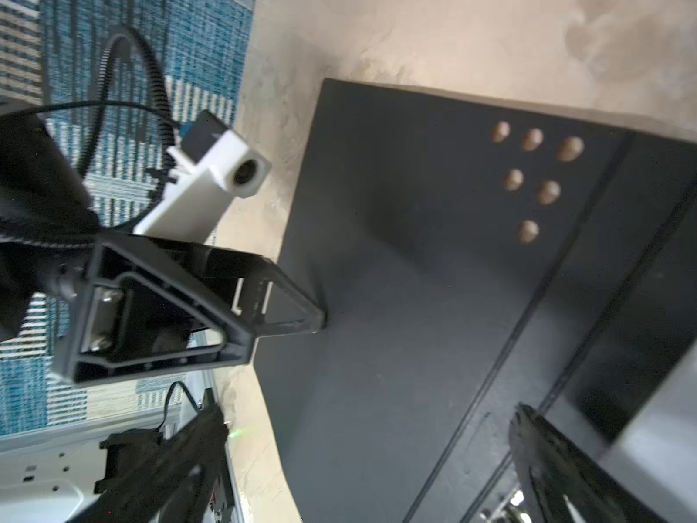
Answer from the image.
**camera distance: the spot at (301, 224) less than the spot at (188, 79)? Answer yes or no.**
Yes

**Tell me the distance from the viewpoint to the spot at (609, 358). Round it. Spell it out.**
Four inches

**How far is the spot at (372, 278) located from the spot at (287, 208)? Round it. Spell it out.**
Six inches

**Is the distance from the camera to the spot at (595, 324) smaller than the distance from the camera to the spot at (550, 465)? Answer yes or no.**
No

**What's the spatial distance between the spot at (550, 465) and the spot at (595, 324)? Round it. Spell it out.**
Two inches

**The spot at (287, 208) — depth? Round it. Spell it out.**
Twelve inches

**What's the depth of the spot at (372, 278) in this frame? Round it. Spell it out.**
Eight inches

